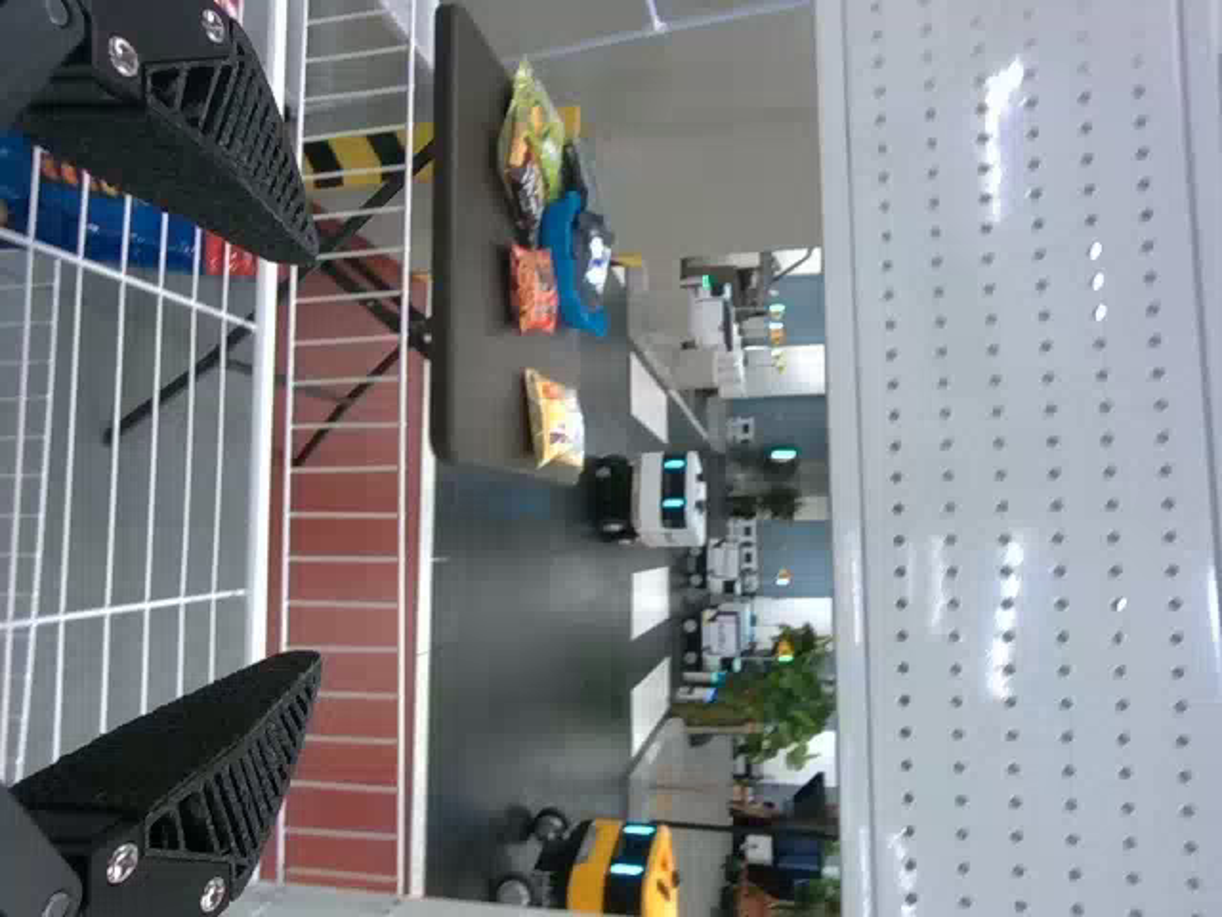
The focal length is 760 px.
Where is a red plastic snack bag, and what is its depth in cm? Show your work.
Pixel: (531, 272)
Edge pixels: (531, 250), (537, 332)
Span in pixels = √((537 − 531)² + (332 − 250)²) = 82 px
True span ≈ 15.6 cm
Depth = focal length × true span ÷ span in pixels = 760 × 15.6 ÷ 82 = 144.6 cm
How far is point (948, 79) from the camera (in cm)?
39.7
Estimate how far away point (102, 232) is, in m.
0.418
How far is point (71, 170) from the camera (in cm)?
40.6
